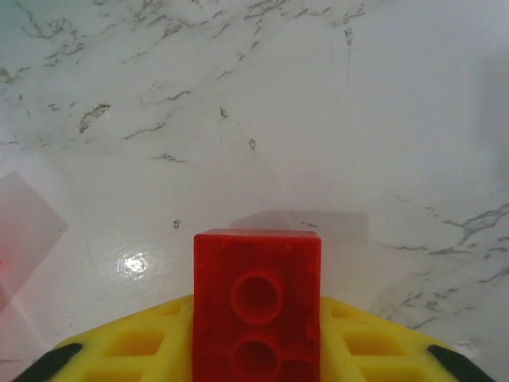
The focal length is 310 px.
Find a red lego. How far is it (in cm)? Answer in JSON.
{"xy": [257, 321], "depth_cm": 7.3}
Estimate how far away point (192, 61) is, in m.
0.106
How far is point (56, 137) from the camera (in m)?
0.114
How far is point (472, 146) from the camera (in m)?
0.090
